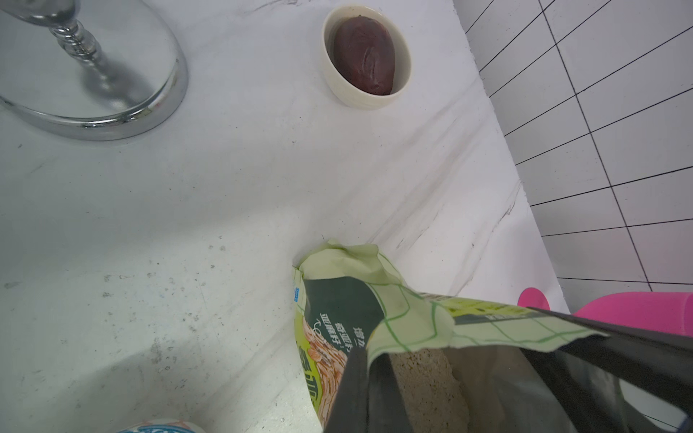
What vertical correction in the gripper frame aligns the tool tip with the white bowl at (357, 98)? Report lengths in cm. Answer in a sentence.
The gripper's vertical error to the white bowl at (357, 98), expressed in its own frame, is 7.7cm up.
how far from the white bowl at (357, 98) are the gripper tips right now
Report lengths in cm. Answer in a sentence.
The separation between the fingertips and the white bowl measures 24.8cm.
